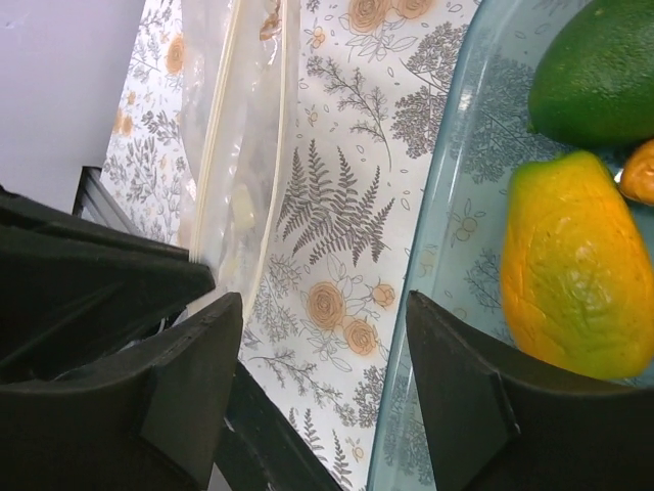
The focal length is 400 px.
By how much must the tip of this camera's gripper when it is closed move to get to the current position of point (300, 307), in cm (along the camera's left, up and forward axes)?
(2.2, -3.1, 20.0)

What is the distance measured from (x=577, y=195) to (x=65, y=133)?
667 mm

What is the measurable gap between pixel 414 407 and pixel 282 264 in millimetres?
163

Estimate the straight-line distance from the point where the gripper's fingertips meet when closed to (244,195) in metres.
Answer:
0.052

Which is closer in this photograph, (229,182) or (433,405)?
(433,405)

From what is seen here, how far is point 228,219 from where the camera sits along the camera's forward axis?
6.37 inches

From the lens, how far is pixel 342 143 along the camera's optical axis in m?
0.321

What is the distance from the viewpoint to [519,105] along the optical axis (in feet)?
0.781

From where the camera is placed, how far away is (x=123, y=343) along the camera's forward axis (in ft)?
0.527

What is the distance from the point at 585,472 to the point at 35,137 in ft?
2.335

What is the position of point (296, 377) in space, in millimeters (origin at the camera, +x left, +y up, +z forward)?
(27, -112, 352)

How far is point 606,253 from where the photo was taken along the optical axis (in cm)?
16.2

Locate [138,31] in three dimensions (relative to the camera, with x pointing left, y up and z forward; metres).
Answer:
(0.258, 0.298, 0.542)

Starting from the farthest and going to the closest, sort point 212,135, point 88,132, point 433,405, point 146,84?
point 88,132
point 146,84
point 212,135
point 433,405

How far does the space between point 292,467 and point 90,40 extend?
59.3cm

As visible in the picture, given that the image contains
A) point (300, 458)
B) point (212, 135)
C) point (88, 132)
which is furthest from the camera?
point (88, 132)

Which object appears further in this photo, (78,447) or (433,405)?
(433,405)

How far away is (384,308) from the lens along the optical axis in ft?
0.973

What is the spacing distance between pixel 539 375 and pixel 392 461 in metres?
0.256

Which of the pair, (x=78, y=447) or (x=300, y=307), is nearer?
(x=78, y=447)

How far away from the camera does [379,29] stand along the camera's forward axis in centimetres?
30.0

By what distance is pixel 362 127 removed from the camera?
0.310 m

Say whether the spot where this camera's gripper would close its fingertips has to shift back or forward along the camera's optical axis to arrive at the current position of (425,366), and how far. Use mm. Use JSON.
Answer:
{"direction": "back", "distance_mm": 27}

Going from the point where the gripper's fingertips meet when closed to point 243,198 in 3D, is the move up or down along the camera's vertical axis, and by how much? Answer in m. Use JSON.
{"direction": "up", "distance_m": 0.039}

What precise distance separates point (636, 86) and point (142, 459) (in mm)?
206

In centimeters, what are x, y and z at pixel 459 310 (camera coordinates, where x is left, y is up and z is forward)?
(-8.6, -3.9, 26.2)

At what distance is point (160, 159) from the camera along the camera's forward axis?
500mm
